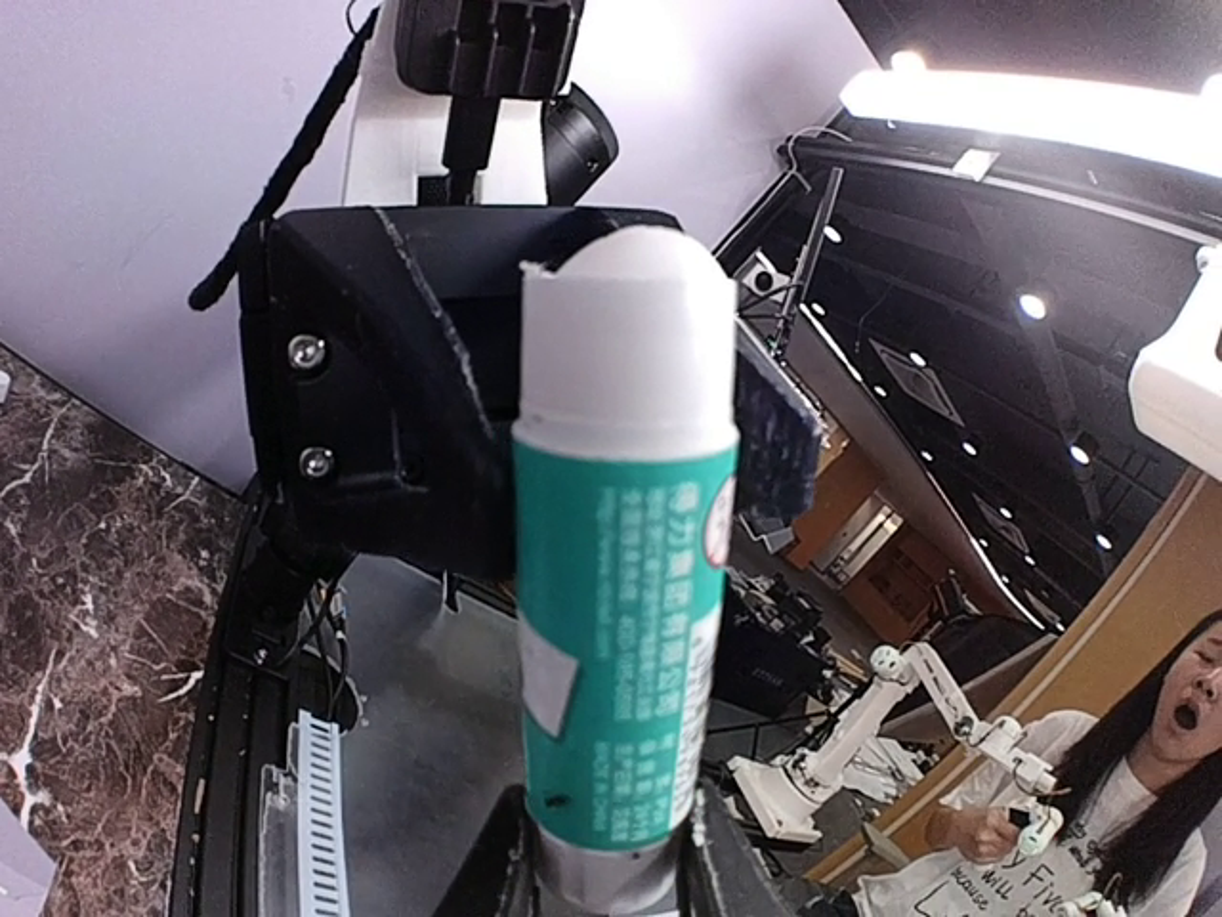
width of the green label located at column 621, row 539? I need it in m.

0.021

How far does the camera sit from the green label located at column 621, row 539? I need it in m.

0.061

